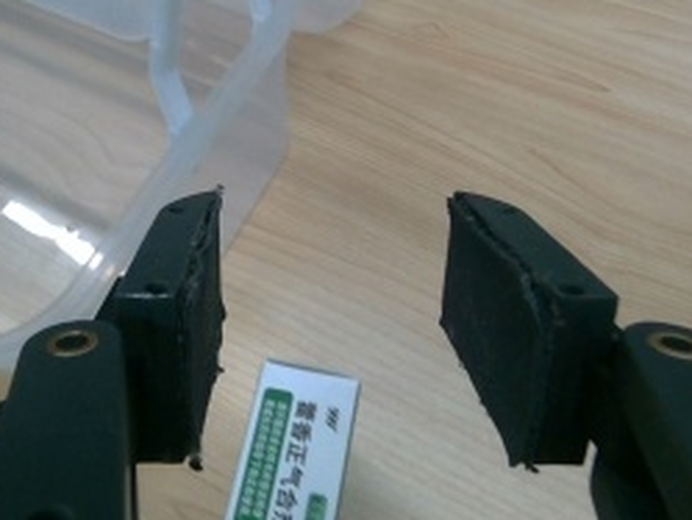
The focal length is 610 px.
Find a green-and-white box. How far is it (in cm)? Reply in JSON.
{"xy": [284, 496], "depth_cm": 15.2}
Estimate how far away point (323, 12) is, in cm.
36.2
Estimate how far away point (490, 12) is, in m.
0.360
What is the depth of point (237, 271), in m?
0.285
